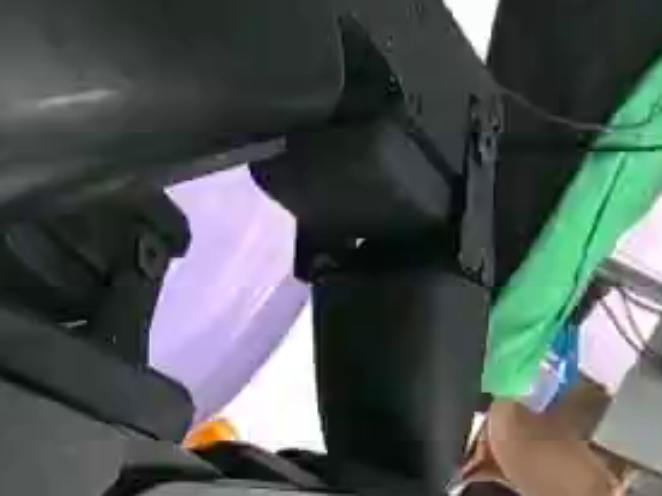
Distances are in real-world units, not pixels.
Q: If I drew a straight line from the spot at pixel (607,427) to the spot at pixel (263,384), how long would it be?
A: ~95.3 cm
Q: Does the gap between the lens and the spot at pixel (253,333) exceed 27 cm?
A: yep
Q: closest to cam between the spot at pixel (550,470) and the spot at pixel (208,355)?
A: the spot at pixel (208,355)
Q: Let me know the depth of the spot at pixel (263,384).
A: ~59.1 cm
